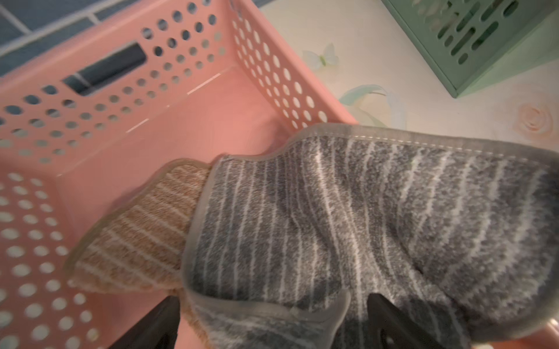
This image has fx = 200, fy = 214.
L/R offset from the fingertips to the cloth at column 418, row 218 ... Right: 3.0in
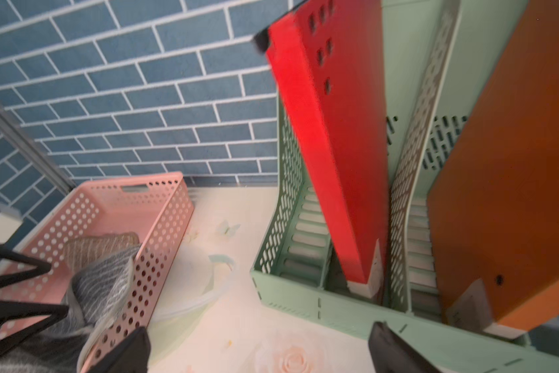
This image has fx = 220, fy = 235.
L/R offset from the fingertips to the cloth at column 42, row 362 ... Left: 10.5in
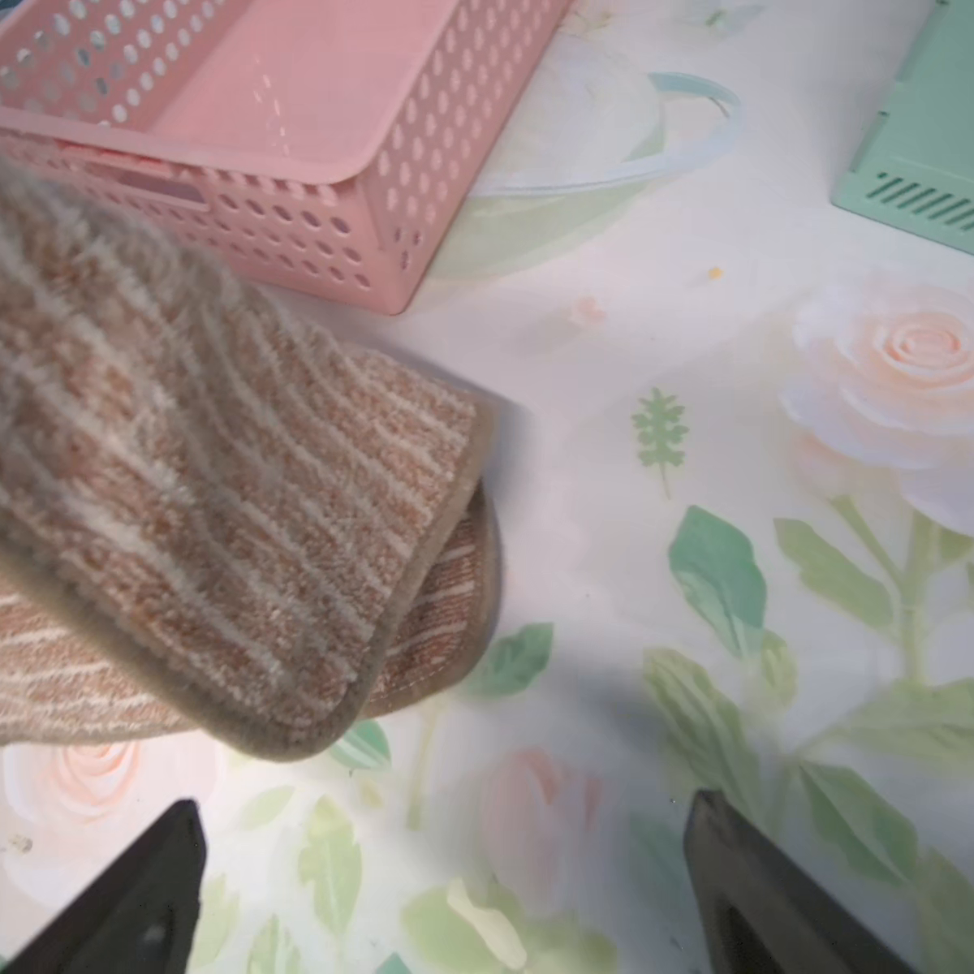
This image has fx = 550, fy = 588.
L/R offset from the fingertips to the dishcloth at column 35, row 495 ... Left: 3.1in
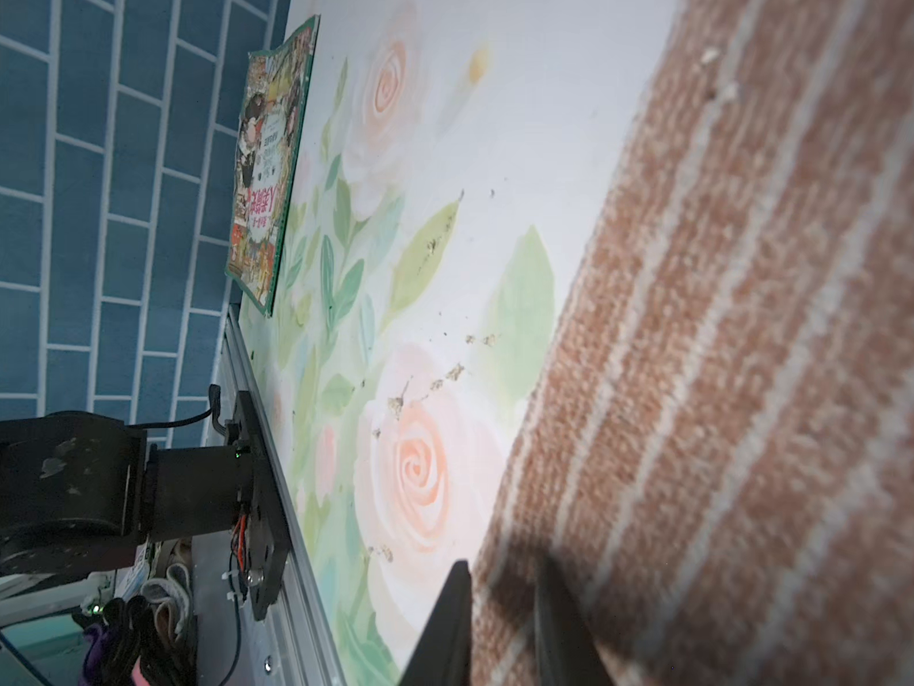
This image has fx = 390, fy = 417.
L/R offset from the fingertips to the book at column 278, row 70 ... Left: 7.8in
